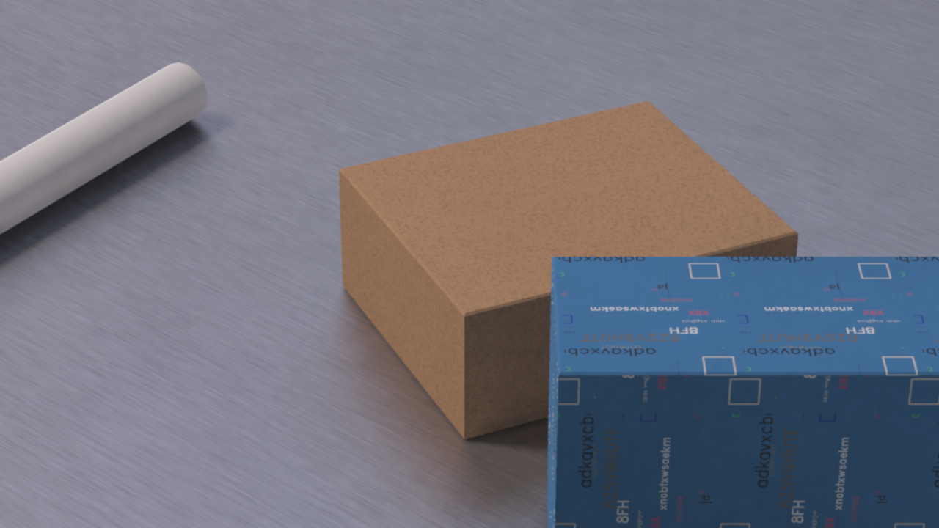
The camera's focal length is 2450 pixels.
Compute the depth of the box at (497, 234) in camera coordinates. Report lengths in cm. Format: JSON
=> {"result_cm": 87.5}
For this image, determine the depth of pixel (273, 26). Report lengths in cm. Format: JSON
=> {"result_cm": 114.1}
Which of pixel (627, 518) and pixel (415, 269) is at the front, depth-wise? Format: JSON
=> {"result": "pixel (627, 518)"}
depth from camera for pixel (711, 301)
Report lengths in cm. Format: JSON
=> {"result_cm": 75.4}
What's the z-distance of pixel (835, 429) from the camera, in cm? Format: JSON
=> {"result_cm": 73.1}
